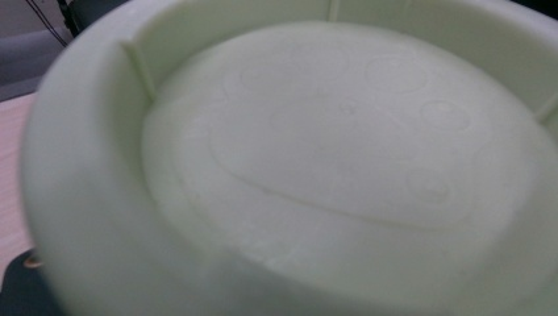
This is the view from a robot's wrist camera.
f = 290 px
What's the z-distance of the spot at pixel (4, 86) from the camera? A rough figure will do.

50 in

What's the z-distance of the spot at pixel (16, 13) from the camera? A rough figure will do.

48 in

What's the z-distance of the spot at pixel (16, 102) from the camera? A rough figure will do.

16 in

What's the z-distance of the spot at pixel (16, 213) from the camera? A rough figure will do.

12 in

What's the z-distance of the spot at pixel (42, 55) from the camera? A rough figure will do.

54 in

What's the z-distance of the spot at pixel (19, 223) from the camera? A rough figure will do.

12 in

